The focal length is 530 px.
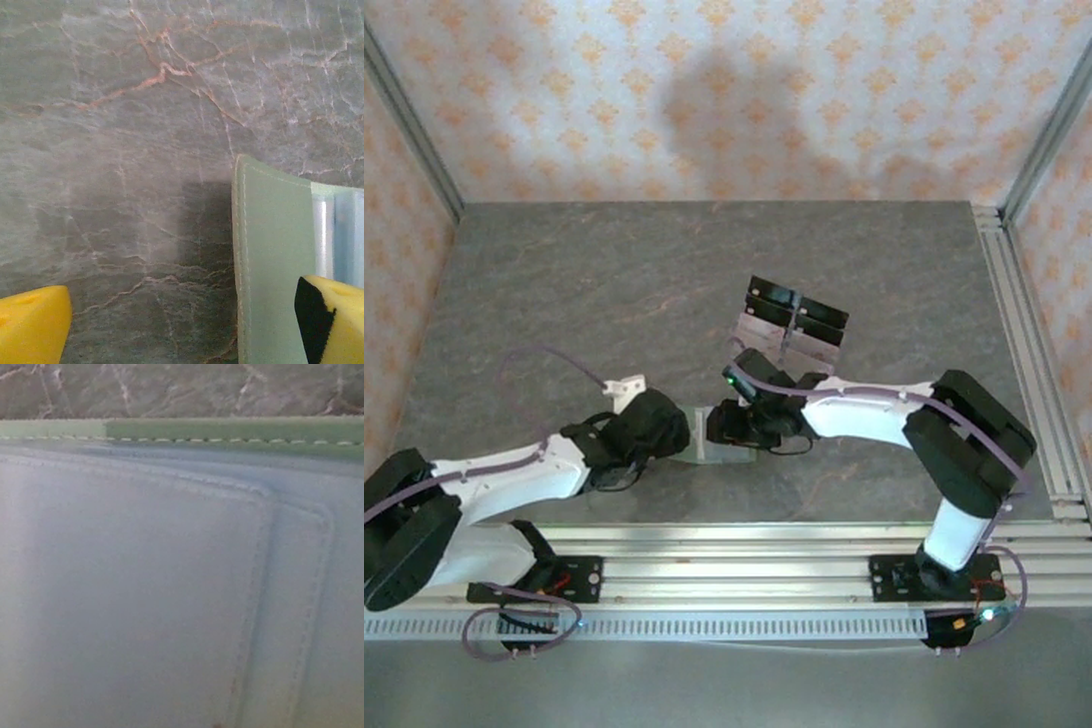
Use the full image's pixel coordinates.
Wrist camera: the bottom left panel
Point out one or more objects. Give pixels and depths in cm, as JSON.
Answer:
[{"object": "frosted sleeves", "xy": [337, 600], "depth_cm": 8.2}]

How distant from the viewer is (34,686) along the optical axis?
3.90 inches

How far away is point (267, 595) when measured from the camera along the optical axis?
84 mm

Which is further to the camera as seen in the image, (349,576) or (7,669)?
(7,669)

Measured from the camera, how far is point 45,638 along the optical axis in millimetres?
97

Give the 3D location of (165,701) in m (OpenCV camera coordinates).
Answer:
(-0.003, 0.028, 0.092)

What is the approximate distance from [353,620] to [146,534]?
0.112 feet

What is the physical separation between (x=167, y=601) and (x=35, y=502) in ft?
0.098

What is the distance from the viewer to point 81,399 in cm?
9.4

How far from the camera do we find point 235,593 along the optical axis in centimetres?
8.5

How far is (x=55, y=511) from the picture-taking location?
0.302 ft

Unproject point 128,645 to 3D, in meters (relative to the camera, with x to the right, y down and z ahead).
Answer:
(-0.010, 0.018, 0.092)

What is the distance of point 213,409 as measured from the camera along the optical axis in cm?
8.7

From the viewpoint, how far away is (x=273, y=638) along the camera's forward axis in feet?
0.279

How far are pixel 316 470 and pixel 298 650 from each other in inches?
1.08

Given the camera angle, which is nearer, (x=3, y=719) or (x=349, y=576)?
(x=349, y=576)

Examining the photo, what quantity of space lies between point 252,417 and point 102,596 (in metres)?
0.038
